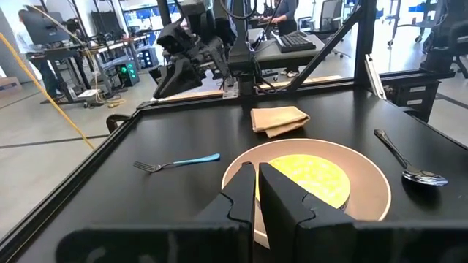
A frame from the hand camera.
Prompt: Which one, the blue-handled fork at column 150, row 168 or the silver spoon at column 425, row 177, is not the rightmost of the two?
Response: the blue-handled fork

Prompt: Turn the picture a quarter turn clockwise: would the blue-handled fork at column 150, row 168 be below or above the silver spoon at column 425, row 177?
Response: above

